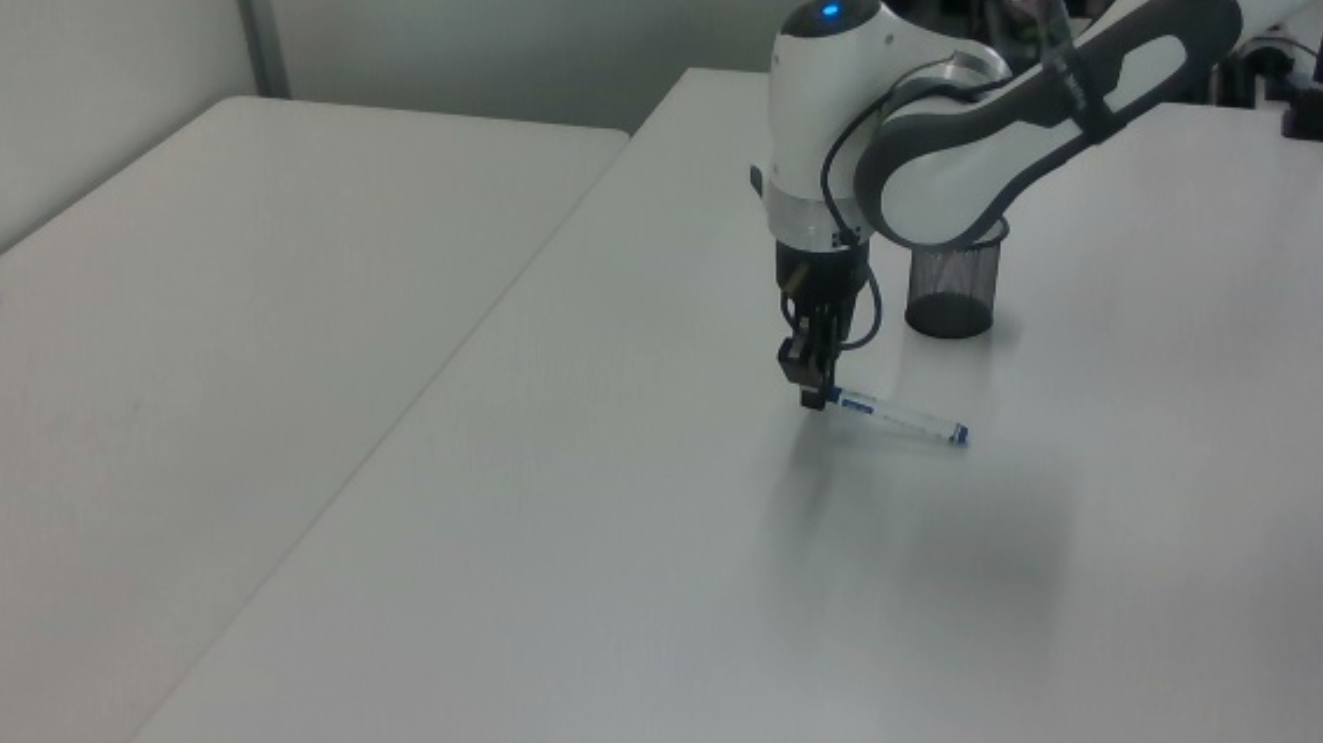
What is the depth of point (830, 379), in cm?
123.5
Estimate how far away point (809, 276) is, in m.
1.116
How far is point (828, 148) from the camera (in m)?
1.030
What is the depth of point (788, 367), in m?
1.158
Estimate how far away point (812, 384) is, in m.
1.175
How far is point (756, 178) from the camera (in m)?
1.149
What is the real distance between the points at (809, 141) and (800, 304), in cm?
15.2
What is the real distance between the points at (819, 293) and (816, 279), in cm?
1.3
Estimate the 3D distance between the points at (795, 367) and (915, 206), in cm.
23.5
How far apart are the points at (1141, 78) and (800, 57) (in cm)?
23.2
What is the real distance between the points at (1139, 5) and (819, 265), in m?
0.313
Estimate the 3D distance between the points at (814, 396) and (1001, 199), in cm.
30.9
